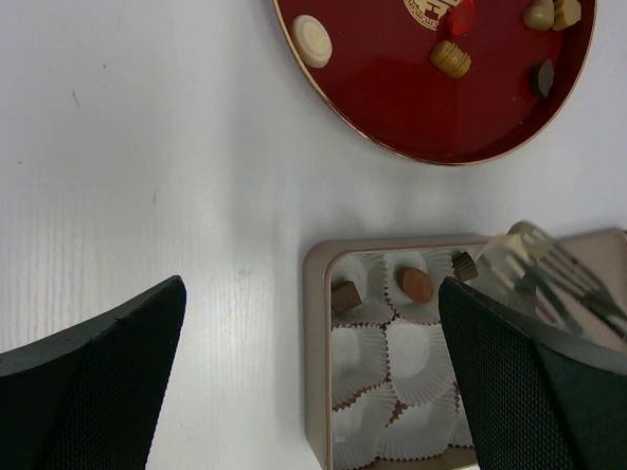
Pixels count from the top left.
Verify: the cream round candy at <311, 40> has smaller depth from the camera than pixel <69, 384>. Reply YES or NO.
NO

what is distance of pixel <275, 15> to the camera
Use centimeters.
30.9 cm

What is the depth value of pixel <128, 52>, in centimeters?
28.3 cm

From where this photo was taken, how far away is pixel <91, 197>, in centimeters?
28.4 cm

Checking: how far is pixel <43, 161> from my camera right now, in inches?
10.8 in

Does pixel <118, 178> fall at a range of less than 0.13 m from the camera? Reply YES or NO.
NO

